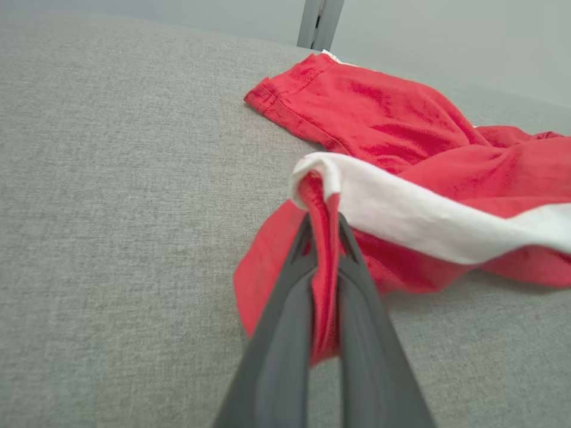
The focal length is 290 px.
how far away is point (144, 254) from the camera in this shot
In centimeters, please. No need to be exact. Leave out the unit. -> 14
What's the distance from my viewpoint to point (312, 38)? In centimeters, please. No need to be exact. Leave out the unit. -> 60
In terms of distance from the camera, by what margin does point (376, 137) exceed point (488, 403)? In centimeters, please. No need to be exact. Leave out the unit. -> 8
